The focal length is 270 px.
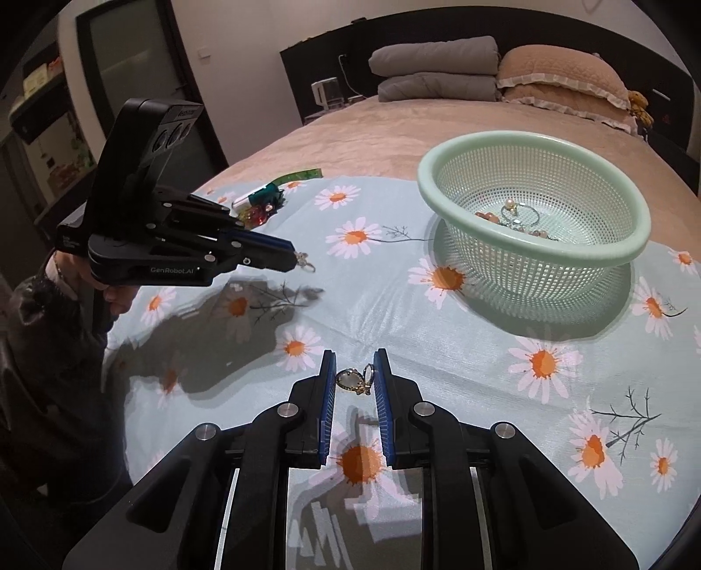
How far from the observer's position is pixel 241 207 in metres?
0.377

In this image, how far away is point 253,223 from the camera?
357mm

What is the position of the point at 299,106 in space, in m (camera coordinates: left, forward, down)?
(0.427, 1.870, -1.571)

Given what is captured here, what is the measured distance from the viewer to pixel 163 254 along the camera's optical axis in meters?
0.129

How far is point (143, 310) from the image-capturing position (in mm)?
278

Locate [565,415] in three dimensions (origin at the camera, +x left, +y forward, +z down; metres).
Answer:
(-0.132, 0.112, 0.076)

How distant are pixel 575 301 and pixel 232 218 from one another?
27.9cm

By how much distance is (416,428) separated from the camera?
7.5cm

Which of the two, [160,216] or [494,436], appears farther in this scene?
[160,216]

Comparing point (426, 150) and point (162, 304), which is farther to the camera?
point (426, 150)

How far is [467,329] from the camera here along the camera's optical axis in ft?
0.569

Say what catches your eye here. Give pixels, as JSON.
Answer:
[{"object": "gold ring", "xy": [356, 380]}]

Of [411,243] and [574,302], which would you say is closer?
[574,302]

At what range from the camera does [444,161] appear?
0.724ft

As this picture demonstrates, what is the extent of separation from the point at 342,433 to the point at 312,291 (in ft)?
0.413

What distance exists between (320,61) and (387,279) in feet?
6.935

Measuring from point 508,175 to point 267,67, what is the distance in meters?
2.227

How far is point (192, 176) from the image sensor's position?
4.735 feet
